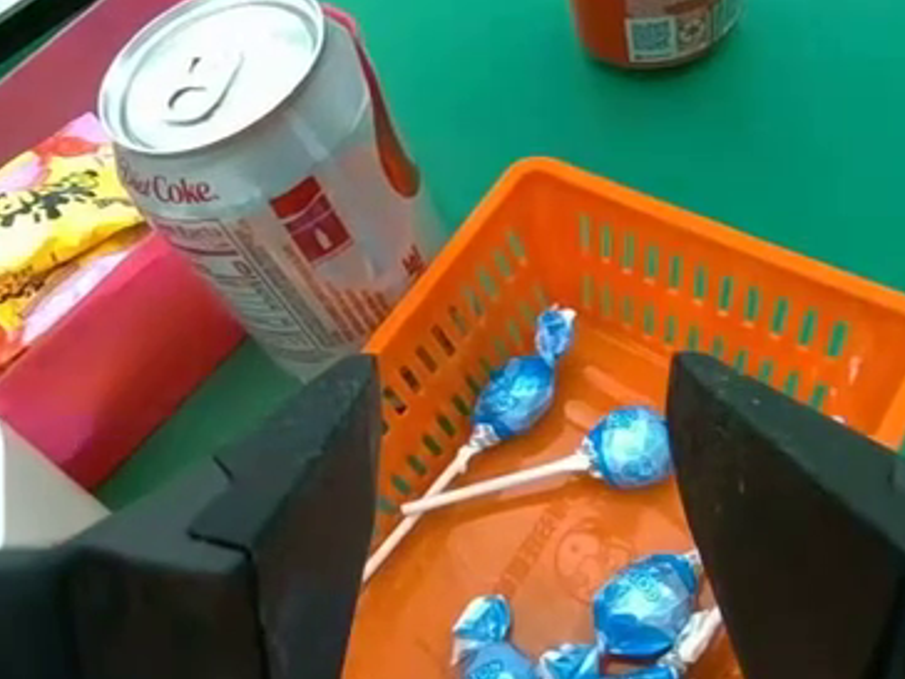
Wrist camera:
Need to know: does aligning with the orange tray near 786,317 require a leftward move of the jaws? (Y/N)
N
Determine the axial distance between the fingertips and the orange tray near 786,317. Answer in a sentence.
Along the tool axis, the orange tray near 786,317 sits beyond the tool tip by 9.3 cm.
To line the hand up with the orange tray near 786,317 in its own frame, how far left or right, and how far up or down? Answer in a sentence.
To line the gripper up with the orange tray near 786,317 in its own frame, it should move 7.8 cm to the right and 2.9 cm down.
